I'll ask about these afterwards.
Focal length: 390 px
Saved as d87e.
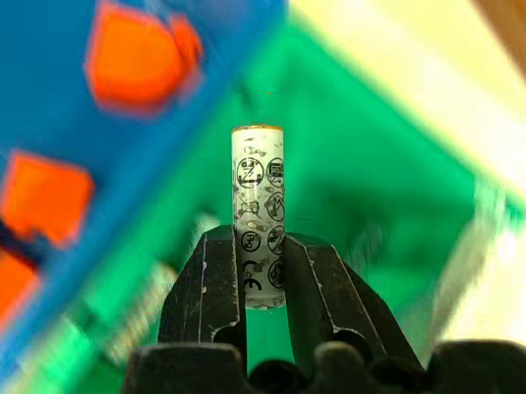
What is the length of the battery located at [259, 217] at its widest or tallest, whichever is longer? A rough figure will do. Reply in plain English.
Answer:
Estimated 2 in.
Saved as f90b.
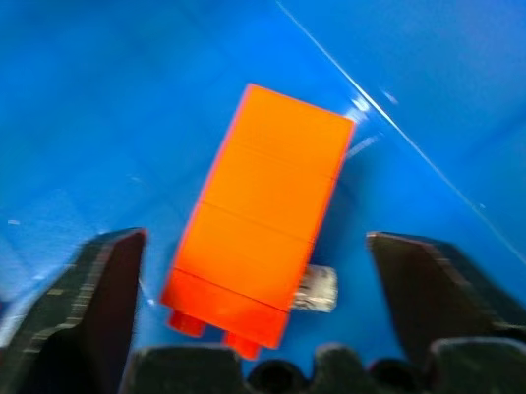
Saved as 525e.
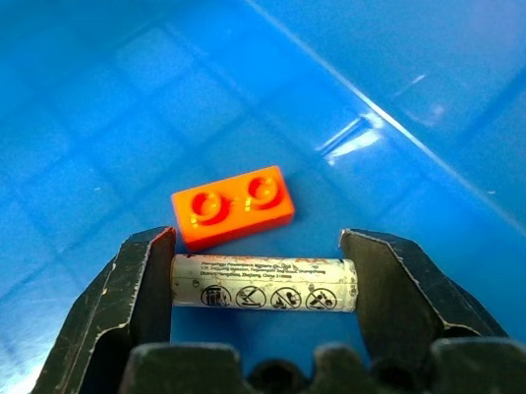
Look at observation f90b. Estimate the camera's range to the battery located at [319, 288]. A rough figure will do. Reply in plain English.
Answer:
4 in or so.
